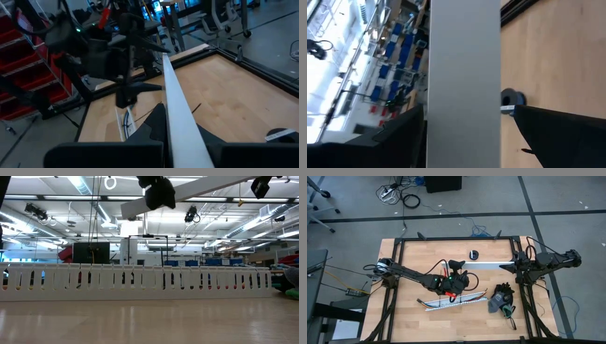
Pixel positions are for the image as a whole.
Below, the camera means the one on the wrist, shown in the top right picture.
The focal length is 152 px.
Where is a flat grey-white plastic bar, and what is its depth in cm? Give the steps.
Pixel: (463, 84)
Edges: (428, 84), (500, 84)
Size in the image = 500 - 428 = 72 px
Actual size ≈ 5.2 cm
Depth = focal length × actual size / size in the image = 152 × 5.2 / 72 = 11.0 cm
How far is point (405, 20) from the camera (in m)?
3.603
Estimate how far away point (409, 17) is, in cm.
356.0
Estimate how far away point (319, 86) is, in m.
3.107
